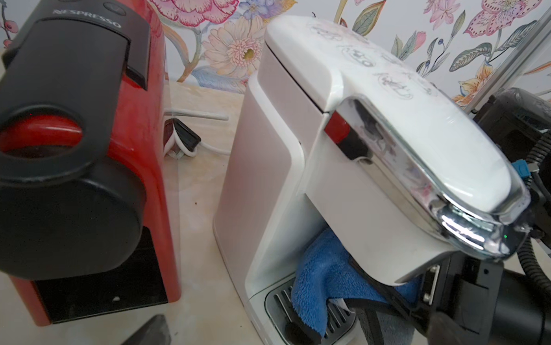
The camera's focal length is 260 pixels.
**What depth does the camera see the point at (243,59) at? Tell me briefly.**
The depth of the point at (243,59) is 0.530 meters.

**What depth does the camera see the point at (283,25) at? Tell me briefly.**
The depth of the point at (283,25) is 0.171 meters.

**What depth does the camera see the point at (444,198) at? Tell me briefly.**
The depth of the point at (444,198) is 0.106 meters.

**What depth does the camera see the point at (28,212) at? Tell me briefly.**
The depth of the point at (28,212) is 0.117 meters.

